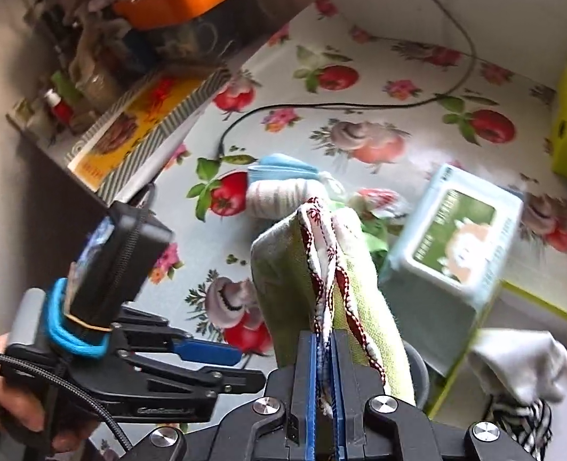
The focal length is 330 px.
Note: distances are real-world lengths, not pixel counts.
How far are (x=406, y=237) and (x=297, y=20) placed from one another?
438mm

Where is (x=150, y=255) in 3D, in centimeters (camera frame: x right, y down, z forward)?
(-6.4, 1.1, 14.8)

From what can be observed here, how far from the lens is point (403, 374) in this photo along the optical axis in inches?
4.57

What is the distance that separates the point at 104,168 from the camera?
0.545m

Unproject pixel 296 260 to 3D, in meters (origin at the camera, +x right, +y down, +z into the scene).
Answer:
(0.006, 0.013, 0.137)

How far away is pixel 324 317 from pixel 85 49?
0.831m

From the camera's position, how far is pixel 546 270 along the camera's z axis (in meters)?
0.250

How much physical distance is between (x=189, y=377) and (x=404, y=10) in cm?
58.2

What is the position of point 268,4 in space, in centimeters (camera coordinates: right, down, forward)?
(-4.3, -45.9, 55.1)

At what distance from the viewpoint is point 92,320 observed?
13.7 cm

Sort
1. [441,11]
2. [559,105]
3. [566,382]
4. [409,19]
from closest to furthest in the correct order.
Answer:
1. [566,382]
2. [559,105]
3. [441,11]
4. [409,19]

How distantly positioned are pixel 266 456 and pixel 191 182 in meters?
0.418

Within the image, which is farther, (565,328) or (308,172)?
(308,172)

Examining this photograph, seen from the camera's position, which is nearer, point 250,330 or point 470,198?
point 470,198

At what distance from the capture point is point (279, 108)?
1.548ft

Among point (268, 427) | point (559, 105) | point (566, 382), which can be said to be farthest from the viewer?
point (559, 105)

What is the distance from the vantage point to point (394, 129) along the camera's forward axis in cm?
39.3

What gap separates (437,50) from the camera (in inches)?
17.82

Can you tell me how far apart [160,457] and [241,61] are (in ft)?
2.245

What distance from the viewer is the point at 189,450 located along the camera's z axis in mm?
64

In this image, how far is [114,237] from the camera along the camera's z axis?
139 mm

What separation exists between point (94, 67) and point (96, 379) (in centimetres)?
72.7

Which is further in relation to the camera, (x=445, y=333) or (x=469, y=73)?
(x=469, y=73)
